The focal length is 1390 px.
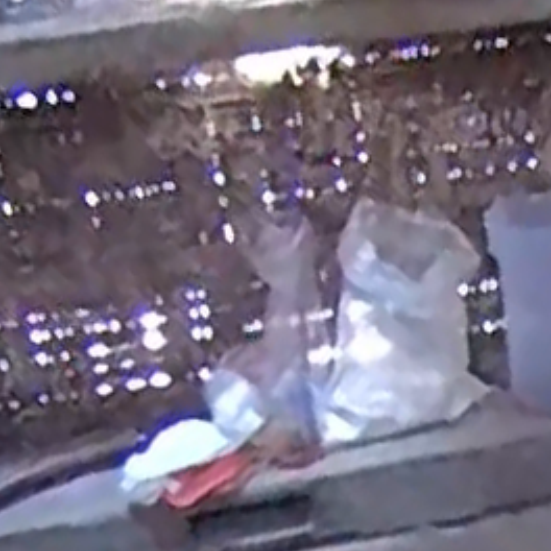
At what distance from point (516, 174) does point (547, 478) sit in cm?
24.5

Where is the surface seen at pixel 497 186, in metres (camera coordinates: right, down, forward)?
(0.179, -0.072, 1.112)

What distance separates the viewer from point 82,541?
106.3 centimetres

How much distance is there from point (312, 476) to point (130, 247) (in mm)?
238

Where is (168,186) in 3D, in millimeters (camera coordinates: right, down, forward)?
(-84, -70, 1102)

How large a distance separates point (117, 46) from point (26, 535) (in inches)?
14.67

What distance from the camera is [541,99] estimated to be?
43.16 inches

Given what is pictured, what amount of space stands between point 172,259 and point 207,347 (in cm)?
7.9

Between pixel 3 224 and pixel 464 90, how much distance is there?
1.260ft

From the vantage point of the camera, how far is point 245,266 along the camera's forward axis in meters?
1.121

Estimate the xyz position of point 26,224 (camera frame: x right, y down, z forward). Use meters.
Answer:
(-0.199, -0.041, 1.127)

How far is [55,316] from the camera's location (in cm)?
113.3

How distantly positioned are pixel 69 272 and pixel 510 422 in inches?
14.93

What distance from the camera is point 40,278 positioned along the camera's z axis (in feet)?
3.735

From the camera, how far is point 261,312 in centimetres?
112.7

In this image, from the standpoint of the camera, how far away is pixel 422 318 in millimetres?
1099

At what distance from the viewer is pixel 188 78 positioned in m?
1.064

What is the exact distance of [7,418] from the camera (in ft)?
3.746
